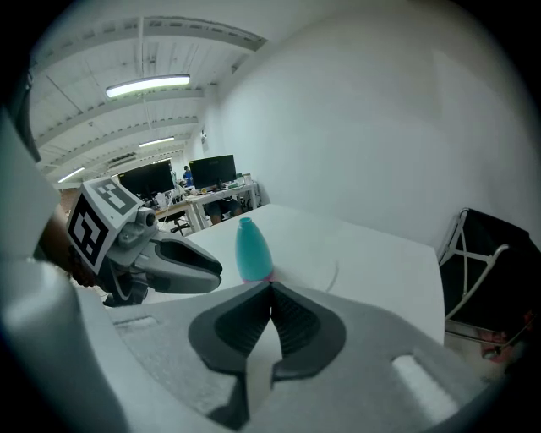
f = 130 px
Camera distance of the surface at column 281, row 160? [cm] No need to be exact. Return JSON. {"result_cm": 145}
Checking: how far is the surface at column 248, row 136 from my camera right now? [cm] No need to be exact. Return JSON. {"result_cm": 170}
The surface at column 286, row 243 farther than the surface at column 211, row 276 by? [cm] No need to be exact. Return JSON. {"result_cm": 27}
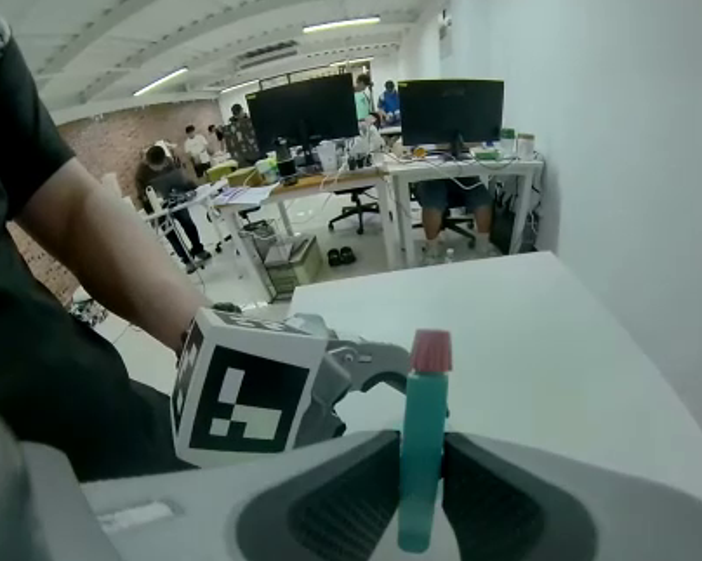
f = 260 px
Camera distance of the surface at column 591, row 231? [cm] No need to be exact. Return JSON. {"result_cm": 99}
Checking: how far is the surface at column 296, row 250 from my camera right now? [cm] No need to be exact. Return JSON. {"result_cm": 199}
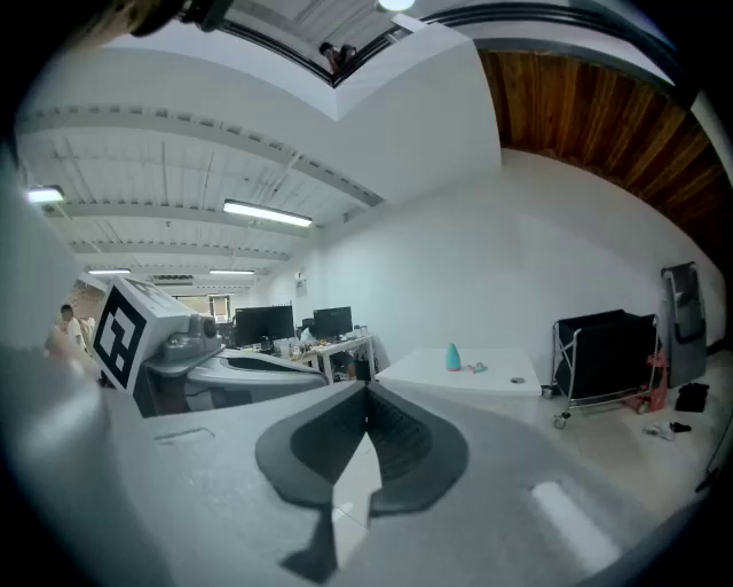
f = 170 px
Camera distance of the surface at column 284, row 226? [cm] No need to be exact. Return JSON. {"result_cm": 304}
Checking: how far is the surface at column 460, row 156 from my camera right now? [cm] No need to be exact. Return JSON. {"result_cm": 135}
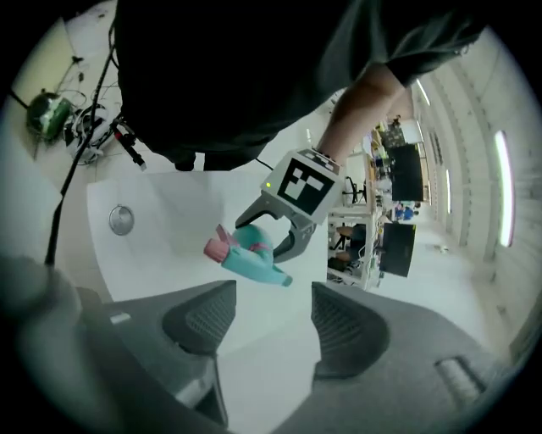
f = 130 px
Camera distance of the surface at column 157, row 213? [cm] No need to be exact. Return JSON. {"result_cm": 23}
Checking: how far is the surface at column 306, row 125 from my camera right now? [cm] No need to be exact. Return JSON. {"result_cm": 173}
